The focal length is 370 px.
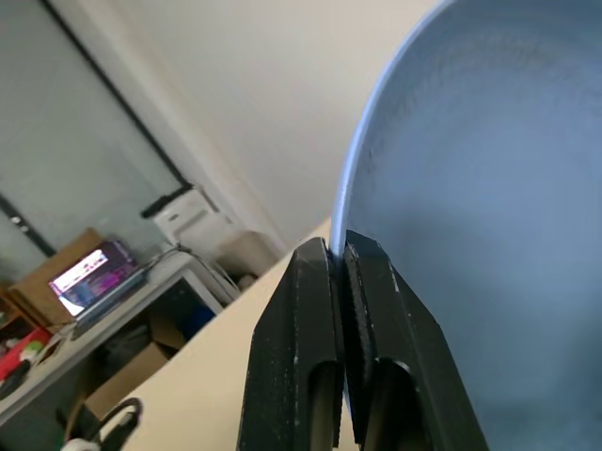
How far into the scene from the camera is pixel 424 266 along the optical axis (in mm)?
118

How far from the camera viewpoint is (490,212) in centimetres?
13.0

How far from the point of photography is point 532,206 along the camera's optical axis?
0.138 meters

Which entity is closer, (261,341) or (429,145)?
(261,341)

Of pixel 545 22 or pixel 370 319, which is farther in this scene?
pixel 545 22

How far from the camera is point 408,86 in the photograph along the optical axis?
0.111 meters

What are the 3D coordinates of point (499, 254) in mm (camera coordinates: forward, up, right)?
(129, -10, 71)

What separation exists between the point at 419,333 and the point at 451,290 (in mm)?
64

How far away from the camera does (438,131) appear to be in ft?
0.406

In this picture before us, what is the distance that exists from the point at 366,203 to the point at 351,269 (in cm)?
3.8

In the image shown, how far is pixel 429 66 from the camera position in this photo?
11.3 cm

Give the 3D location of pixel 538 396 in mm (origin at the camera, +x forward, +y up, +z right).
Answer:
(128, -60, 85)

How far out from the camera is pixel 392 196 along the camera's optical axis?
0.116 m

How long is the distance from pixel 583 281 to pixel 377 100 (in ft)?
0.379

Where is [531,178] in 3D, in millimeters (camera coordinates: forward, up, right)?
(140, 18, 90)

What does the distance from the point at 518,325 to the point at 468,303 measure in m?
0.024

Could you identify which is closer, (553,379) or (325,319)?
(325,319)

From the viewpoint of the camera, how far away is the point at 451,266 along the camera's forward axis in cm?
12.2

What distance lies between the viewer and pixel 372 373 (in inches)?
2.45

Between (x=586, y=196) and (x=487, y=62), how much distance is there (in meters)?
0.069
